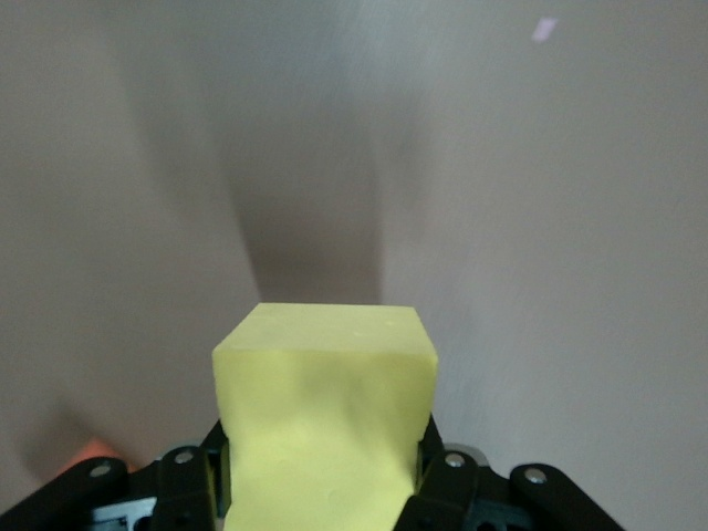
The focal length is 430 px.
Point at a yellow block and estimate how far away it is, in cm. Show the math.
Pixel: (325, 386)
Endpoints: (220, 417), (428, 417)
Size in the image = 428 - 220 = 208 px
Real size ~ 6.0 cm
Depth = focal length * real size / size in the image = 430 * 6.0 / 208 = 12.4 cm
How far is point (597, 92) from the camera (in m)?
0.207
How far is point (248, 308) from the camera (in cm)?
24.6
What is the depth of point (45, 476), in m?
0.284
